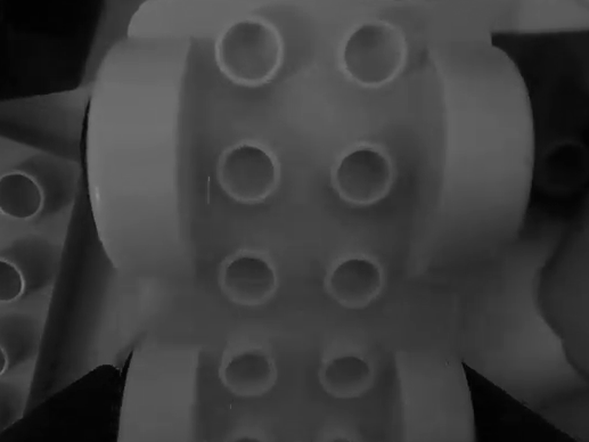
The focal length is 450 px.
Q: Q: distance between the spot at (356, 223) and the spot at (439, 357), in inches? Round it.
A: Approximately 1 inch.
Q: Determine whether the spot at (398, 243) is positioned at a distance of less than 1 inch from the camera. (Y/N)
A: N.
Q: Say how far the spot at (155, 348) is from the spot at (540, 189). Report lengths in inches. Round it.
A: Approximately 3 inches.
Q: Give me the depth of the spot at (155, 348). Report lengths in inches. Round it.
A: Approximately 3 inches.
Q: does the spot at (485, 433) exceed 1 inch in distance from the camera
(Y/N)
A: Y.
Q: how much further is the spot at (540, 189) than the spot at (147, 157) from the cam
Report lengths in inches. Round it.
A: Approximately 1 inch.
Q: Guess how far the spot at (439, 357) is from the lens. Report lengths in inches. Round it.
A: Approximately 3 inches.
